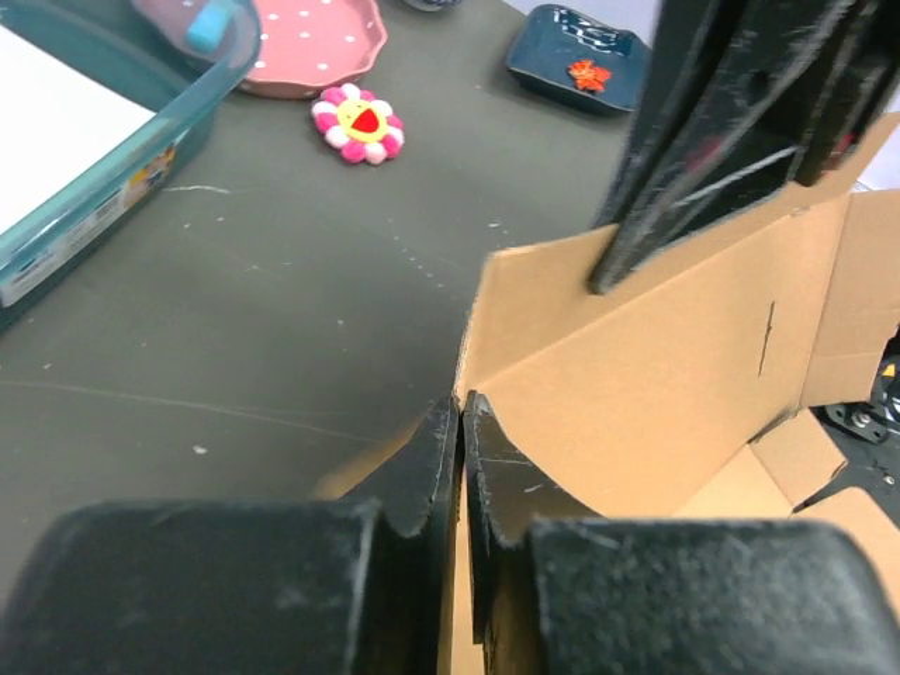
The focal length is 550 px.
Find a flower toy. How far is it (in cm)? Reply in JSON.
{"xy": [360, 125], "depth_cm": 42.2}
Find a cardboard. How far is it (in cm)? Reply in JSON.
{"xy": [636, 393], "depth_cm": 26.7}
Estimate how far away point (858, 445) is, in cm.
46.0
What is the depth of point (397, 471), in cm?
9.3
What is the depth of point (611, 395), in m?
0.25
